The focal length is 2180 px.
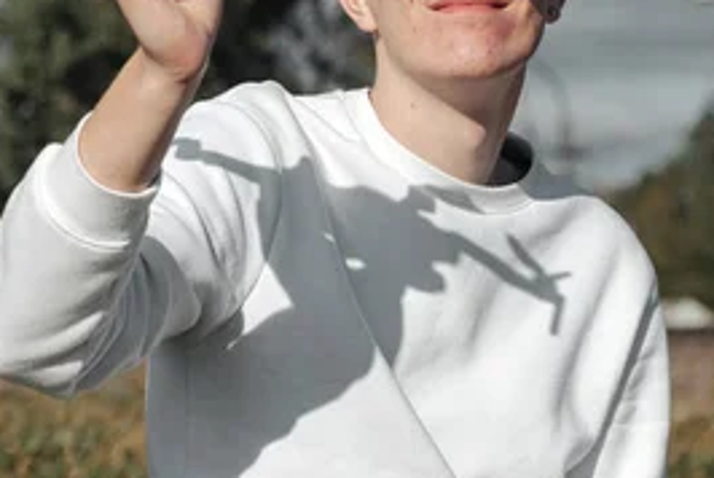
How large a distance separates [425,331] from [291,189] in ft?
0.80

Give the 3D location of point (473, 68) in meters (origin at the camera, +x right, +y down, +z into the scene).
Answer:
(0.14, -0.21, 2.63)

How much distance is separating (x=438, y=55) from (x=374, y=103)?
7.9 inches

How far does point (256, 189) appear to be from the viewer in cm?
260

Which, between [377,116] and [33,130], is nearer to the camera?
[377,116]

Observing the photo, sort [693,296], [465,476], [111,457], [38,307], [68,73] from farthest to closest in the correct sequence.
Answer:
1. [693,296]
2. [68,73]
3. [111,457]
4. [465,476]
5. [38,307]

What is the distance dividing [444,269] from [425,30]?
0.99 ft

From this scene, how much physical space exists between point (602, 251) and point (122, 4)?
3.11 ft

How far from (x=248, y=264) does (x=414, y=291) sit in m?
0.23

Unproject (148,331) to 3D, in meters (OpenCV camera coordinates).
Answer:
(-0.23, 0.10, 2.39)

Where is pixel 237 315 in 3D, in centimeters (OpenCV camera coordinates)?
(-14, 9, 260)

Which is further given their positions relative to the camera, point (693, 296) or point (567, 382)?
point (693, 296)

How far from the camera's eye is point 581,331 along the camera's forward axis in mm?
2866

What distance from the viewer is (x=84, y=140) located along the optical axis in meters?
2.23

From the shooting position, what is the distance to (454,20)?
8.60 ft

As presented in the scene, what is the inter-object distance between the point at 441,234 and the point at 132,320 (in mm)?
522

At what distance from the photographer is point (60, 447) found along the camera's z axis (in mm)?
6930

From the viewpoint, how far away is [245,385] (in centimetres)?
262

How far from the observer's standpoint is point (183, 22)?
2219 millimetres

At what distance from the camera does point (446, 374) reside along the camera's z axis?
271 centimetres

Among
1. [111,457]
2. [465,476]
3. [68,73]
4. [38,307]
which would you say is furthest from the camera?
[68,73]

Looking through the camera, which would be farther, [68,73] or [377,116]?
[68,73]

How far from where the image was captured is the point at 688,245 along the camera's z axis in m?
50.8
